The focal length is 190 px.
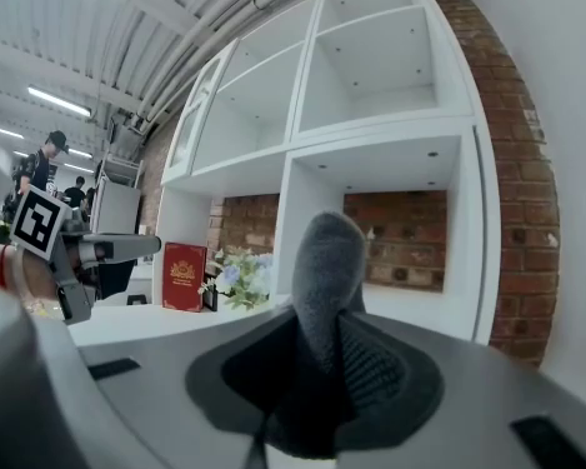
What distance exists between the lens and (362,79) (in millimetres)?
409

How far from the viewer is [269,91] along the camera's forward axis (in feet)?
1.735

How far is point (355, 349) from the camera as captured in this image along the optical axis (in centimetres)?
8.1

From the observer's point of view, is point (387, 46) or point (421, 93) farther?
point (421, 93)

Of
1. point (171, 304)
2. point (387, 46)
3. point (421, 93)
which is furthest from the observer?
point (171, 304)

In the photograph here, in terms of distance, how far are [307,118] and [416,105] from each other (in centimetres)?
34.2

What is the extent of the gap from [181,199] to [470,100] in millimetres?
972

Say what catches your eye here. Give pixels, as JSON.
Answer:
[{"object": "grey cloth", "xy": [326, 257]}]

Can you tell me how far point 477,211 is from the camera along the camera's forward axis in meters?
0.139

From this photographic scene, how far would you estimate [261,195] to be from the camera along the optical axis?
0.790 m

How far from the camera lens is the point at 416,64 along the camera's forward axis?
0.303m

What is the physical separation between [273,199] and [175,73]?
2107mm

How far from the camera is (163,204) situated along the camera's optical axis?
2.387ft

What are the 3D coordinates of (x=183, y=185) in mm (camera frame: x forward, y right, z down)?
(689, -437, -182)

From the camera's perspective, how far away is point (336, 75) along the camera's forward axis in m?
0.391

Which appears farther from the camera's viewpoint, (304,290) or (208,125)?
(208,125)

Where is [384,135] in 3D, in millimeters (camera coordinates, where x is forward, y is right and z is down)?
(207, 117, -129)

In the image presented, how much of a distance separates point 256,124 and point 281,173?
1.460 ft
